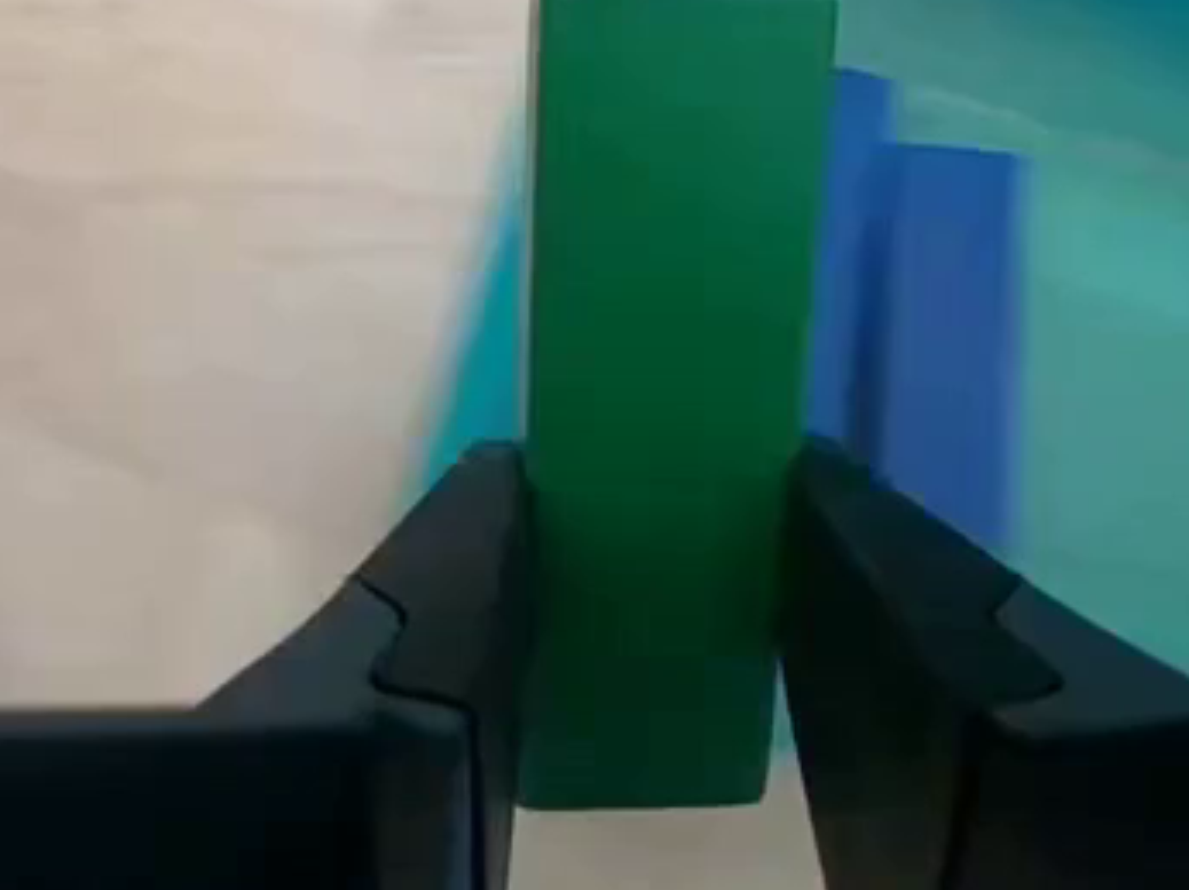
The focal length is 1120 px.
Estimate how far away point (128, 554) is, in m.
0.210
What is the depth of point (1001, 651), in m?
0.065
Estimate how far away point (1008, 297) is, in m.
0.206
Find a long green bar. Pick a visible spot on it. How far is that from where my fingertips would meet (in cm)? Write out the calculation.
Where the fingertips would meet: at (654, 481), depth ≈ 10.9 cm
Long green bar: at (682, 77), depth ≈ 9.0 cm
Ahead = object depth - fingertip depth = 9.0 - 10.9 = -1.9 cm
Right of the fingertips ≈ 0.0 cm
Down from the fingertips ≈ -3.6 cm
Straight-line distance = √(ahead² + right² + down²) = √((-1.9)² + 0.0² + (-3.6)²) = 4.1 cm
